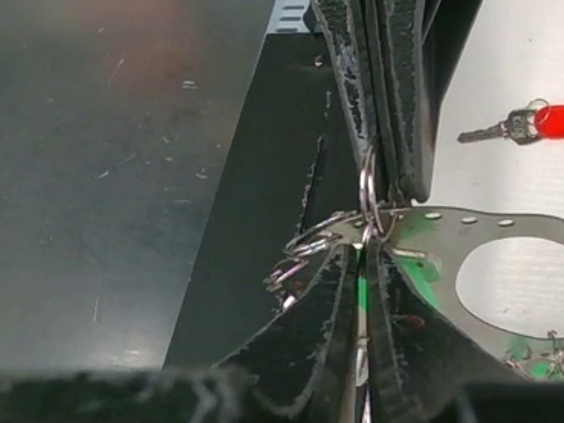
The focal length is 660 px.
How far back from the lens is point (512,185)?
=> Measured from the camera, point (512,185) is 38.2 centimeters away.
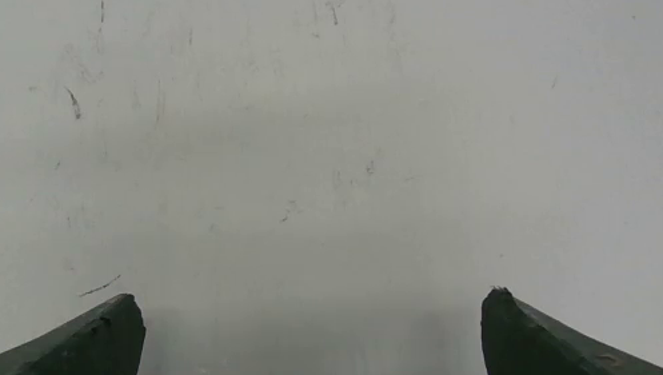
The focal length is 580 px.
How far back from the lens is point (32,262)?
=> Measured from the camera, point (32,262) is 17.9 centimeters away.
